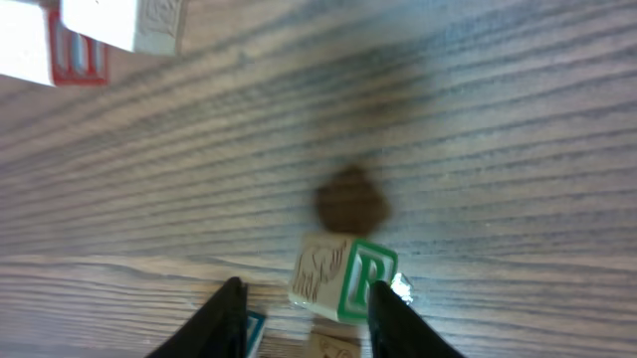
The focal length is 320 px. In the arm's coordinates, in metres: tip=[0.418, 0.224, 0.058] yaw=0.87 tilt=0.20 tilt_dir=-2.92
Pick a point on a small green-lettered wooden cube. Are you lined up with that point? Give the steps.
Small green-lettered wooden cube: pixel (343, 281)
Spot straight below the gripper: (331, 233)
Error right in the image ≈ 0.007 m
Error up in the image ≈ -0.011 m
Image right, in the arm's axes = (cos(yaw), sin(yaw)) = (cos(0.87), sin(0.87)) = (0.645, 0.764)
Image up, in the arm's axes = (-sin(yaw), cos(yaw)) = (-0.764, 0.645)
Move = error right × image right + error up × image up = 0.007 × (0.645, 0.764) + (-0.011) × (-0.764, 0.645) = (0.013, -0.002) m
Goal = tip + move = (0.418, 0.224) + (0.013, -0.002) = (0.431, 0.222) m
Length of the move = √(0.013² + (-0.002)²) = 0.013 m
Lined up (within 0.02 m)? 0.013 < 0.02, so yes
